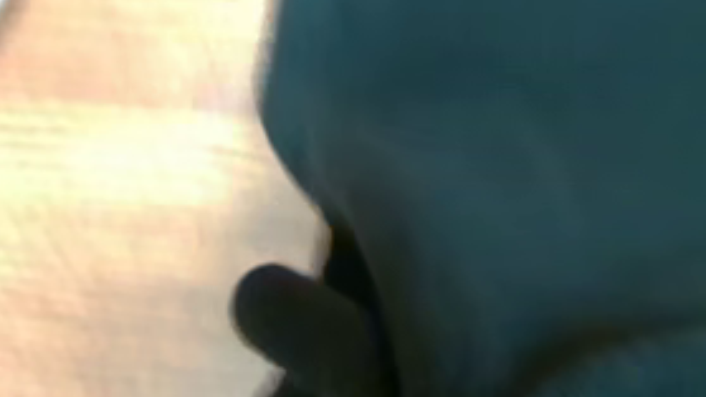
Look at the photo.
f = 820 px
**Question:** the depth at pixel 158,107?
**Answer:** Somewhere near 35.6 cm.

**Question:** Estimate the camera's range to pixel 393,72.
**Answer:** That's 33.0 cm.

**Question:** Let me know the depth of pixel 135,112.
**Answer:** Roughly 35.7 cm.

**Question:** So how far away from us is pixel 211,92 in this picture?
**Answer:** It's 35.3 cm away.

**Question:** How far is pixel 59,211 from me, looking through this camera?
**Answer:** Roughly 36.4 cm from the viewpoint.

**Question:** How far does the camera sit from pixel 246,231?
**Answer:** I'd say 35.5 cm.

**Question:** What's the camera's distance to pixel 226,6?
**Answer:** Pixel 226,6 sits about 34.9 cm away.

